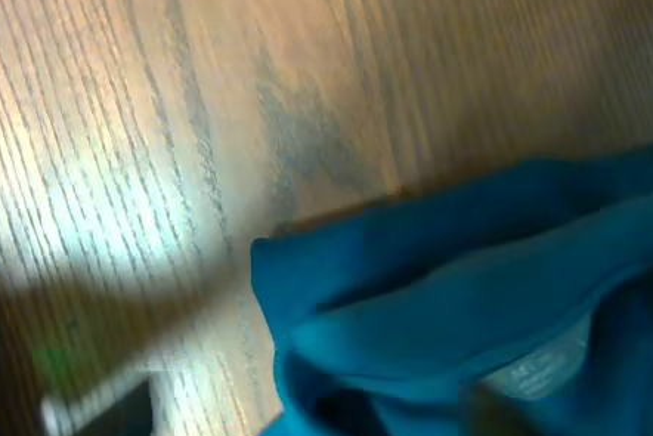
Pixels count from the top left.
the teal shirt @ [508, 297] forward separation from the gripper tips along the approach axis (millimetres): 67
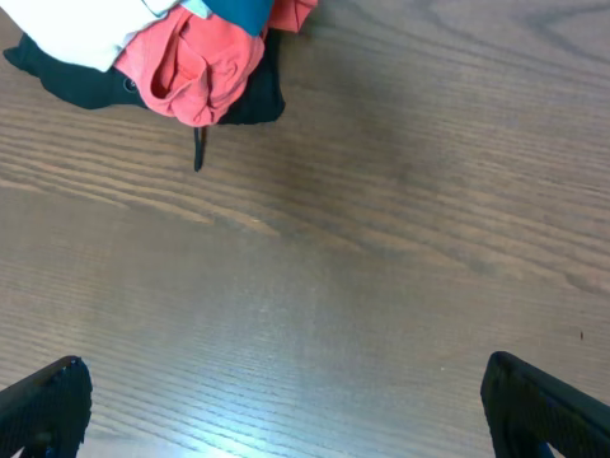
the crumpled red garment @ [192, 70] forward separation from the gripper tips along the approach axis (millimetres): 237
